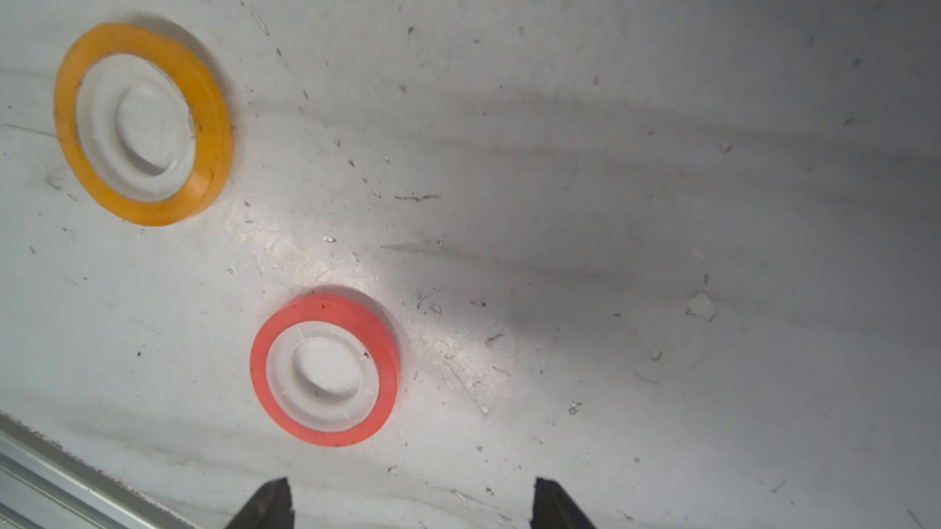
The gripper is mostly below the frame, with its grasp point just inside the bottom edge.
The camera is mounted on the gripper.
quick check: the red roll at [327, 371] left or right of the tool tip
Left.

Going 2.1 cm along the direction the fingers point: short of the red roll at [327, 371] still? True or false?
True.

